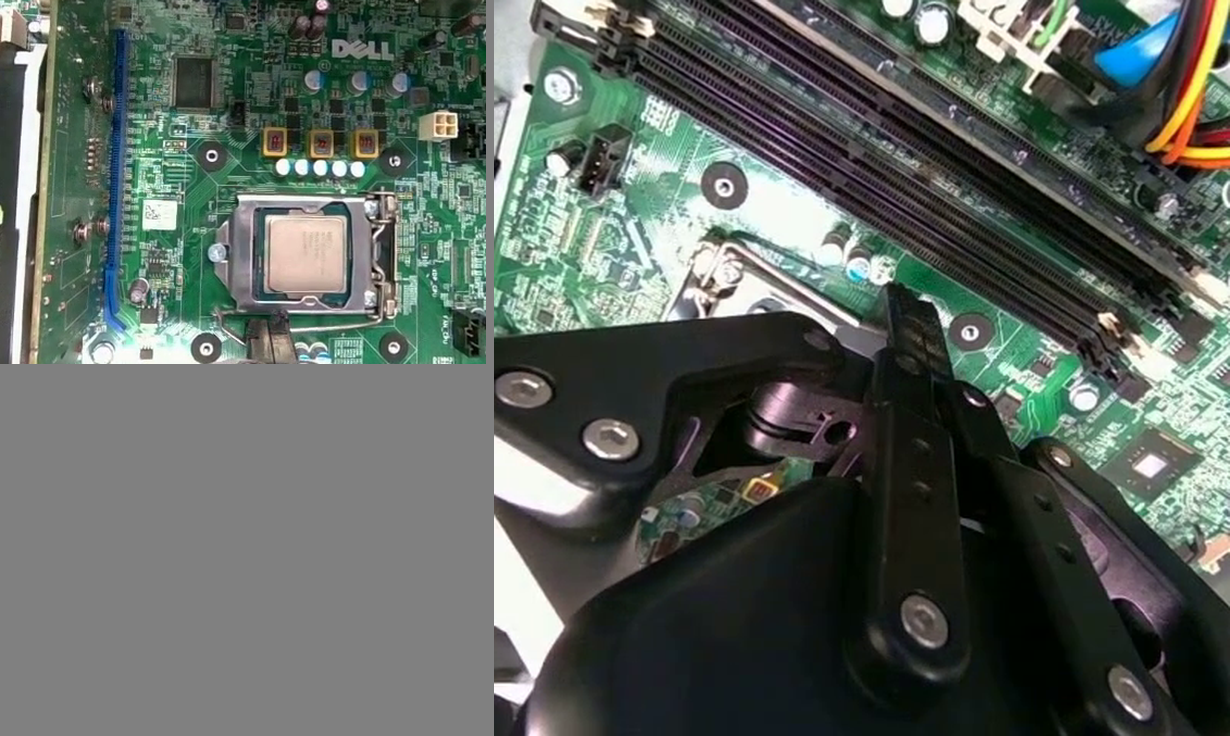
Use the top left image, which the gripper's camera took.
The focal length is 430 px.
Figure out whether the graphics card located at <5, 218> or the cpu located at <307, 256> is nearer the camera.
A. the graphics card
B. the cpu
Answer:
A
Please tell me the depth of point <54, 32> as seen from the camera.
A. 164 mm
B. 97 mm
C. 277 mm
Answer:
B
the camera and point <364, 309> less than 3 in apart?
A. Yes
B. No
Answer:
B
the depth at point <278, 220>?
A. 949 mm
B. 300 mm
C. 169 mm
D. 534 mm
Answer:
C
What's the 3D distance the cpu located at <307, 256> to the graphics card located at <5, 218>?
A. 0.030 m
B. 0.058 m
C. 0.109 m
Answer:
C
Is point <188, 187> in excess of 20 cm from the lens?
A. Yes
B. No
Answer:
B
